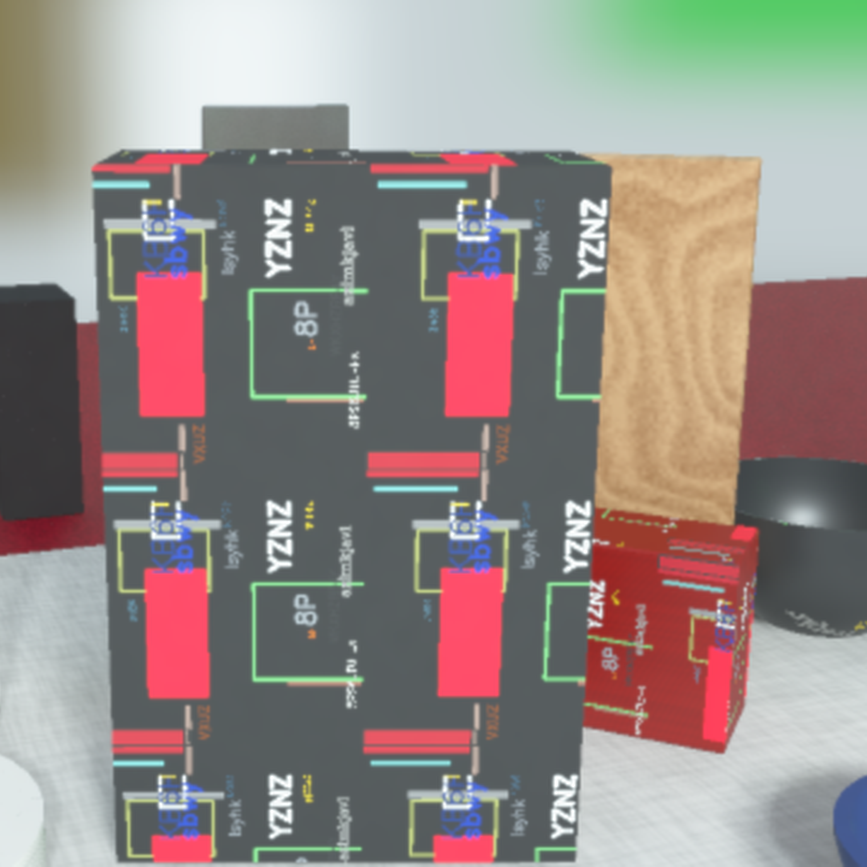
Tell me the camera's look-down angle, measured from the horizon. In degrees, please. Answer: 15°
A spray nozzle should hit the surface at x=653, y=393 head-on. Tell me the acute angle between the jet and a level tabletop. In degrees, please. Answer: 0°
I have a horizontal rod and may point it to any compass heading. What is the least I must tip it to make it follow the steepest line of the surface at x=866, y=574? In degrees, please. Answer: 80°
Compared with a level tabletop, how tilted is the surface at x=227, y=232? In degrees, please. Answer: 90°
